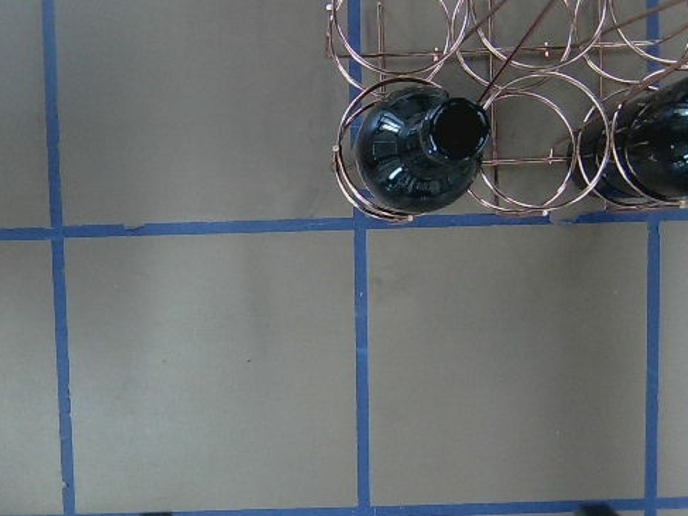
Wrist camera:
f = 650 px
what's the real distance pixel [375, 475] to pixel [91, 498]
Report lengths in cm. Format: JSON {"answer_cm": 23.6}
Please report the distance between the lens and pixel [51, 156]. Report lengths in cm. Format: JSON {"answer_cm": 51.9}
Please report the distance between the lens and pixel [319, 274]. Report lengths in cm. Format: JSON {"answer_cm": 52.9}
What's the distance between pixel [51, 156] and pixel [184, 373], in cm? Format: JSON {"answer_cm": 20.5}
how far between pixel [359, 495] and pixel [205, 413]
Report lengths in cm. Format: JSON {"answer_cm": 14.4}
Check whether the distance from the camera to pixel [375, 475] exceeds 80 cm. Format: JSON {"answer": false}
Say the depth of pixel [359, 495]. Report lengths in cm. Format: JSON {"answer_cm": 53.5}
